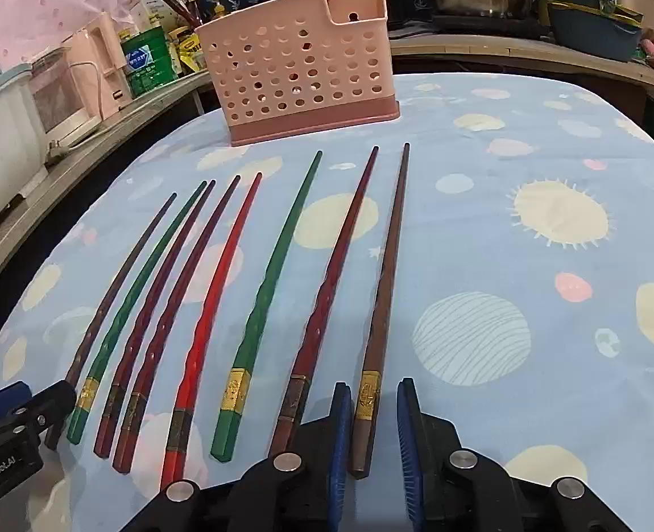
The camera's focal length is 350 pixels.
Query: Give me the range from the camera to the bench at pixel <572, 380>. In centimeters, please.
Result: 10.4 centimeters
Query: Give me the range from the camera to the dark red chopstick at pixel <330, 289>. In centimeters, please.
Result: 16.8 centimeters
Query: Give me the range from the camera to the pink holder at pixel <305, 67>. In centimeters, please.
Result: 29.8 centimeters
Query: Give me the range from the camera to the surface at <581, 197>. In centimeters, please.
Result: 17.9 centimeters
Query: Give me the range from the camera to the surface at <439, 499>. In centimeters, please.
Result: 5.7 centimeters
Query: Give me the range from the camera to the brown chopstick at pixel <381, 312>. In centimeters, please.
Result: 15.1 centimeters
